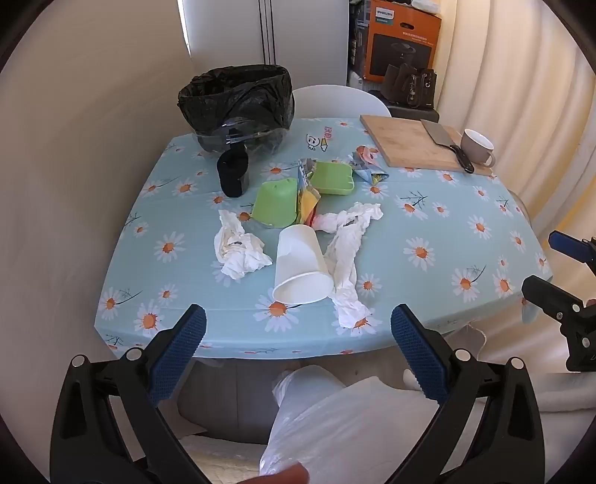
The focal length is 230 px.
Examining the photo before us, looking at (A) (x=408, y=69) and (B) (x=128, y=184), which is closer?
(B) (x=128, y=184)

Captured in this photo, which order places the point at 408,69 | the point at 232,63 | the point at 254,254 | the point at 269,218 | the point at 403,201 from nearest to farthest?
the point at 254,254, the point at 269,218, the point at 403,201, the point at 408,69, the point at 232,63

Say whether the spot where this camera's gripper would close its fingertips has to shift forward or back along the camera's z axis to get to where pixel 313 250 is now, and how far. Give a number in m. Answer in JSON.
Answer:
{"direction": "forward", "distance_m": 0.145}

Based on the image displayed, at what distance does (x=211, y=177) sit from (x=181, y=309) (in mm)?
294

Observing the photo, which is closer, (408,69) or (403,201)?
(403,201)

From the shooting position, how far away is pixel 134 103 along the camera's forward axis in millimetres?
418

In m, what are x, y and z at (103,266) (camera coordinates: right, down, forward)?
(-0.395, 0.049, 0.341)

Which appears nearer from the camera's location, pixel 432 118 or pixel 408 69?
pixel 408 69

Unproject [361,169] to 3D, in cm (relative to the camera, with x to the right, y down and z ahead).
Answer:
(12.4, -14.1, 42.1)

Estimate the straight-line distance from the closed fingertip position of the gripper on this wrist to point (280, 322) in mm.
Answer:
172

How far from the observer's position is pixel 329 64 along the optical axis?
1142 millimetres

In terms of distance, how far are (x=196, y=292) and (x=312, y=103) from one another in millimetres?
651

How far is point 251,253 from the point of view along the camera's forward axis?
30.9cm

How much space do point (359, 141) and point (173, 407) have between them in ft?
3.893

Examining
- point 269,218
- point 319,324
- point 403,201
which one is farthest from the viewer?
point 403,201

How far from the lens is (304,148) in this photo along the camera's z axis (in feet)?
1.677

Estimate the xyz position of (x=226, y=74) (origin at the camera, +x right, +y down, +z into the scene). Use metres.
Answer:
(-0.180, -0.424, 0.447)

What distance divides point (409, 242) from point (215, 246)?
306 mm

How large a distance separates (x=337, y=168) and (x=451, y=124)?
103.0cm

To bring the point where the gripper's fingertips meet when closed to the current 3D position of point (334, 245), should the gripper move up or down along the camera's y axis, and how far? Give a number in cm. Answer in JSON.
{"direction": "up", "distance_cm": 2.9}

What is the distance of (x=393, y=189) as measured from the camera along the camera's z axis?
16.71 inches

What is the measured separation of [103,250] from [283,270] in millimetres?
391

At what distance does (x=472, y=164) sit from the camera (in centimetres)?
42.8

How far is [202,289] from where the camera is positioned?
31.4 centimetres

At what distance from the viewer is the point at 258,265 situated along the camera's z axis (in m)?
0.315

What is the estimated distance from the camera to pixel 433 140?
0.521 meters

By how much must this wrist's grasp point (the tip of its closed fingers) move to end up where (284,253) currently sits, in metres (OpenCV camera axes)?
(-0.017, -0.020, 0.165)
